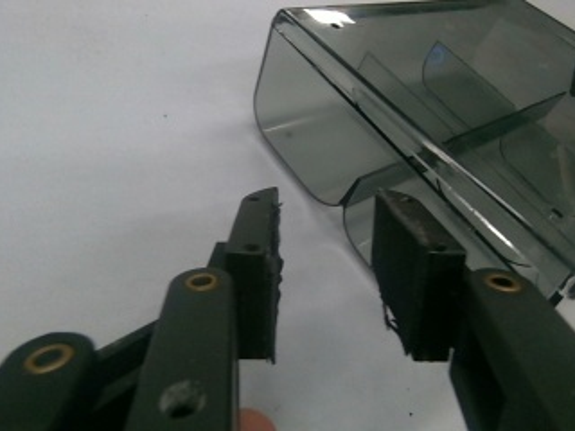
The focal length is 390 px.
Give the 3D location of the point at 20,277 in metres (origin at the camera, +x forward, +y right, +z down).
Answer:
(0.106, -0.073, 0.017)

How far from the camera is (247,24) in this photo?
0.735 ft

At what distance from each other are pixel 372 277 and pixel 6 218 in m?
0.120

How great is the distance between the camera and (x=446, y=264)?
0.073m

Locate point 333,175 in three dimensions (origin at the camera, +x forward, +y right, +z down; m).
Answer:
(0.148, 0.017, -0.015)

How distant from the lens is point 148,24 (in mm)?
196

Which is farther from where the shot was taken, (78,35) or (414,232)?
(78,35)

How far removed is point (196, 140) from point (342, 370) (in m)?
0.101

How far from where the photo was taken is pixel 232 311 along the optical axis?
0.208 feet

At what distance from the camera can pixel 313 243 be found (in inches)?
5.64

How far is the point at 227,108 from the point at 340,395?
0.125 meters

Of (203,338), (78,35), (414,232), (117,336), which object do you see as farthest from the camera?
(78,35)

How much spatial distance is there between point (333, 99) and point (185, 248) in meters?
0.071

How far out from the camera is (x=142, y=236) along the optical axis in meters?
0.125

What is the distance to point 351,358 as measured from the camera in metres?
0.121

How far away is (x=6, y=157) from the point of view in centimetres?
12.7

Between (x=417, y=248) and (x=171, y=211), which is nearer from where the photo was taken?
(x=417, y=248)

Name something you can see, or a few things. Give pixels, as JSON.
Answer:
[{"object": "box", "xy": [408, 115]}]
